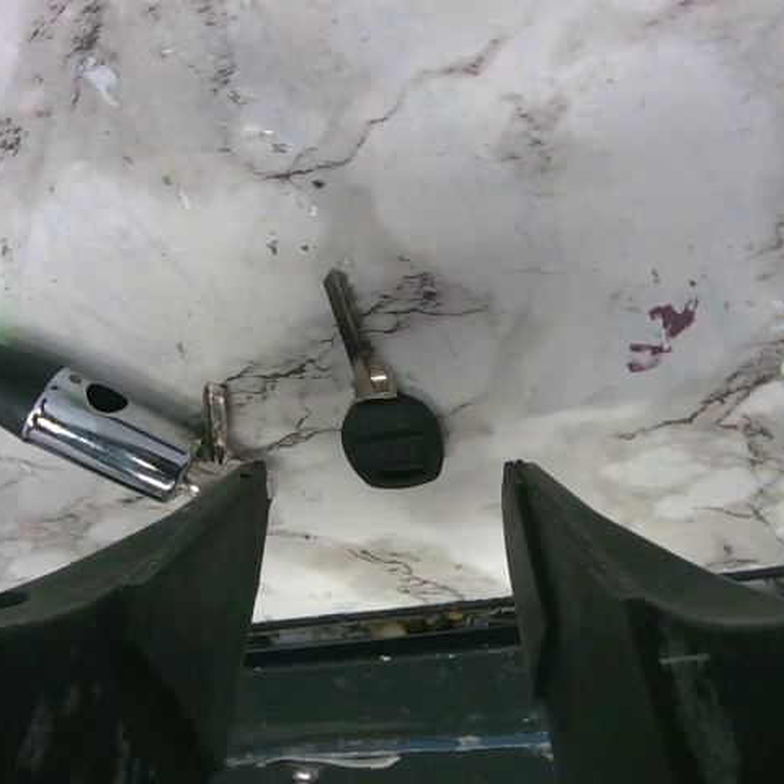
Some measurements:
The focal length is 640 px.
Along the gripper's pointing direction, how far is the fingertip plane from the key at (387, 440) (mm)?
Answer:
It's 19 millimetres.
